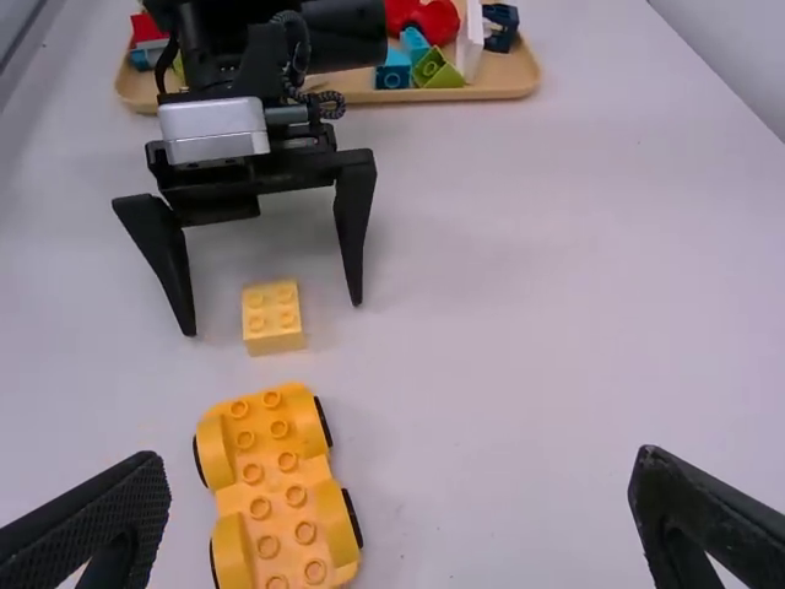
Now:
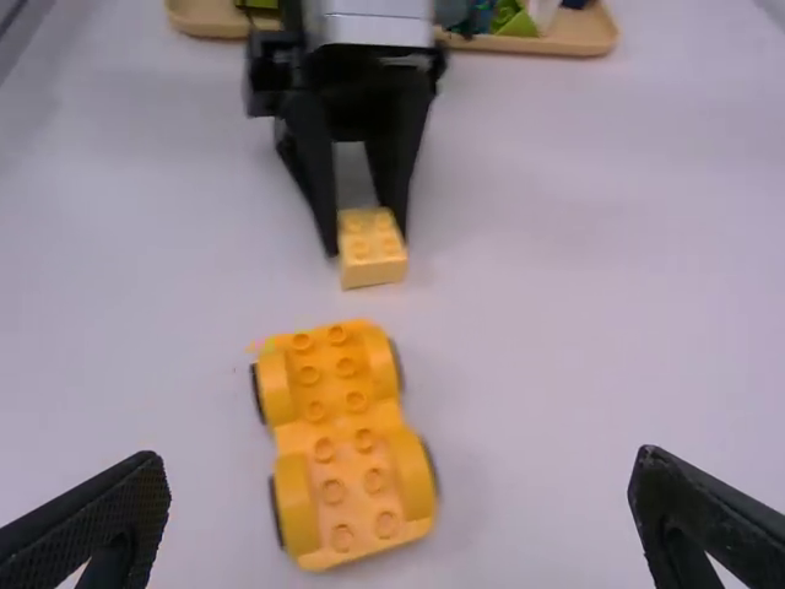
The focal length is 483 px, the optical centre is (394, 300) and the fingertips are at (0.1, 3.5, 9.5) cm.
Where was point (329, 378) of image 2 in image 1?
[263, 441]
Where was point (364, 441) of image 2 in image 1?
[295, 497]
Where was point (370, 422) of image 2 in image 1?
[300, 479]
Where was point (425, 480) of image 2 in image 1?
[348, 529]
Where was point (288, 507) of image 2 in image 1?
[224, 566]
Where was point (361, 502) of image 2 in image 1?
[292, 554]
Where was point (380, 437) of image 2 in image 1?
[309, 492]
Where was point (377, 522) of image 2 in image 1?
[306, 571]
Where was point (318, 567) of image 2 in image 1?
out of view
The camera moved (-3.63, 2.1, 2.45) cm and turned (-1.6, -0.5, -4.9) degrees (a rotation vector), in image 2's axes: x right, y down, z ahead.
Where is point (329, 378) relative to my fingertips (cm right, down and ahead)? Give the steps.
Same point in image 1: (263, 441)
Lens distortion: small
Corrected for the turn = (263, 441) rotated by (1.6, 0.5, 4.9) degrees = (258, 415)
Shift in x = 258 − 329 = -71 px
Pixels from centre = 258 − 394 = -136 px
Depth = (focal length × move right − pixels from centre × move ahead) ÷ shift = (483 × (-3.63) − (-136) × 2.45) ÷ (-71) = (-1753.29 − (-333.2)) ÷ (-71) = -1420.09 ÷ (-71) = 20.0 cm
Right of the camera = (x − centre x) × depth ÷ focal length = (329 − 394) × 20.0 ÷ 483 = -2.7 cm
Down from the camera = (y − centre y) × depth ÷ focal length = (378 − 300) × 20.0 ÷ 483 = 3.2 cm
Offset = (right, down, depth) − fingertips = (-2.7, 3.2, 20.0) − (0.1, 3.5, 9.5) = (-2.8, -0.3, 10.5) cm
Is that point where the fingertips would close? no
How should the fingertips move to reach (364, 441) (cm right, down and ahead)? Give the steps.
Same point in image 1: (295, 497)
Lens distortion: small
Corrected for the turn = (295, 497) rotated by (1.6, 0.5, 4.9) degrees = (285, 472)
Shift in x = 285 − 364 = -79 px
Pixels from centre = 285 − 394 = -109 px
Depth = (focal length × move right − pixels from centre × move ahead) ÷ shift = (483 × (-3.63) − (-109) × 2.45) ÷ (-79) = (-1753.29 − (-267.05)) ÷ (-79) = -1486.24 ÷ (-79) = 18.8 cm
Right of the camera = (x − centre x) × depth ÷ focal length = (364 − 394) × 18.8 ÷ 483 = -1.2 cm
Down from the camera = (y − centre y) × depth ÷ focal length = (441 − 300) × 18.8 ÷ 483 = 5.5 cm
Offset = (right, down, depth) − fingertips = (-1.2, 5.5, 18.8) − (0.1, 3.5, 9.5) = (-1.3, 2.0, 9.3) cm
Is that point where the fingertips would close? no
